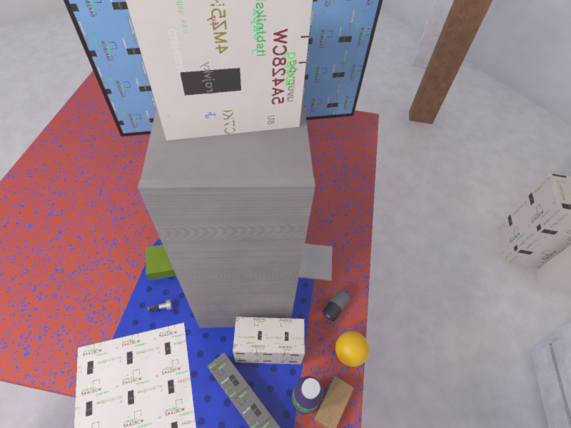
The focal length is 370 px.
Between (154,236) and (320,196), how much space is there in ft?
1.441

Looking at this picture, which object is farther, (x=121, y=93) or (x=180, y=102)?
(x=121, y=93)

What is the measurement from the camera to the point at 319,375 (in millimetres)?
736

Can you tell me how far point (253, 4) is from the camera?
0.331 m

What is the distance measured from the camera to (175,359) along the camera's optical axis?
739 mm

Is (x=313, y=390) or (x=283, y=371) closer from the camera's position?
(x=313, y=390)

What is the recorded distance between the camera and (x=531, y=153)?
2.099 metres

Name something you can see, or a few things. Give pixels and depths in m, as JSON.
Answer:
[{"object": "ball", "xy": [352, 349], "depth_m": 0.706}, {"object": "tile", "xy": [316, 262], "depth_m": 0.875}, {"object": "battery", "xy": [335, 305], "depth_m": 0.788}, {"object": "box", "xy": [269, 340], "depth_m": 0.689}]

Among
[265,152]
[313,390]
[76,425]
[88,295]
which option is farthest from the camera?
[88,295]

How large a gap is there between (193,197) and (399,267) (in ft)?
4.542

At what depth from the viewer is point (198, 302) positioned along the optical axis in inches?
26.18

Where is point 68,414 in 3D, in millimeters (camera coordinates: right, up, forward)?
(-734, -678, 1248)

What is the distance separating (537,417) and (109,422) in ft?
4.655

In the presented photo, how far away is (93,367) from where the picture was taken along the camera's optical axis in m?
0.724

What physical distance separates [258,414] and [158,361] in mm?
229

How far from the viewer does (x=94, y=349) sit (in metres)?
0.743

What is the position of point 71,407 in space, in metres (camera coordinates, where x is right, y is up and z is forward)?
(-0.733, -0.662, 1.259)

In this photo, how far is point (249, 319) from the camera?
0.710 m
